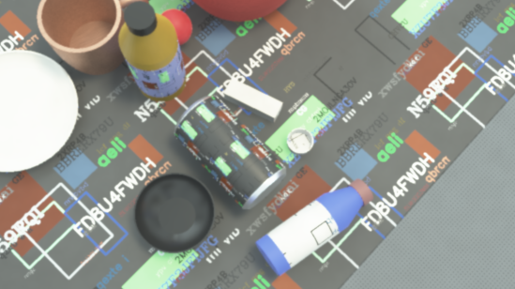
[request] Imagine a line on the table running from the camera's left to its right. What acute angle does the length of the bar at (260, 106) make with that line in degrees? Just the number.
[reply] 27
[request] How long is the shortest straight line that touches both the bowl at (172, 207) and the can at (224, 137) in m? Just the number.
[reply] 0.013
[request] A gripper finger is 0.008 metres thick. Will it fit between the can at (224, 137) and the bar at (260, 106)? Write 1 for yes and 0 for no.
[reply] 1
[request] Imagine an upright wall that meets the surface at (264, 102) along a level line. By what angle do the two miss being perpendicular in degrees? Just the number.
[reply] 0
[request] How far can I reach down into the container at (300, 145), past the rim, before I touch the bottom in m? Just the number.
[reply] 0.012
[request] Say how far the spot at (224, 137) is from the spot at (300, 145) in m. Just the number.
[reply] 0.110
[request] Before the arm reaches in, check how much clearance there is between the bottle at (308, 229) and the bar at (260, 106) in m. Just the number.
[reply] 0.107
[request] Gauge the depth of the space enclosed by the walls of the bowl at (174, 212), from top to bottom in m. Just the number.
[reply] 0.022
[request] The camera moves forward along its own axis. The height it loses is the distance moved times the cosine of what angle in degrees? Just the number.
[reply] 17
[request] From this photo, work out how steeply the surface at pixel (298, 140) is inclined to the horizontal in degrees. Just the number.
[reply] 0
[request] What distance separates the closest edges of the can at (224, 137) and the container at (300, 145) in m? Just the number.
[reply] 0.029
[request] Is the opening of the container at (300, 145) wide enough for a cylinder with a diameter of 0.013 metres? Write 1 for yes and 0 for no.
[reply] 1
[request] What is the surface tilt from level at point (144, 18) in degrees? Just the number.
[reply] 0
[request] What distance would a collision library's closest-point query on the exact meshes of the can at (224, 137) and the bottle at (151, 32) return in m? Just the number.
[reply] 0.043
